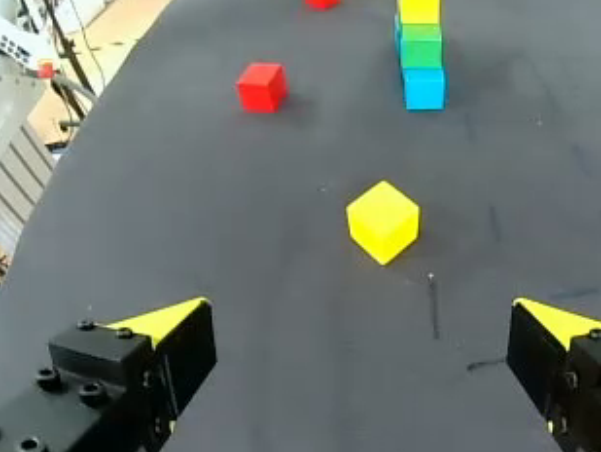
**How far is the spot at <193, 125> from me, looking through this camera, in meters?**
0.353 m

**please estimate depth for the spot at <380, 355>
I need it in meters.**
0.210 m

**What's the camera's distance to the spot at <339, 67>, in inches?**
14.2 in

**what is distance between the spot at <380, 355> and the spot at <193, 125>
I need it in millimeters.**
252 mm

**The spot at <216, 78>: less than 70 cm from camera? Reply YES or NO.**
YES

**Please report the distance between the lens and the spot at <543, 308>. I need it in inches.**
3.5 in

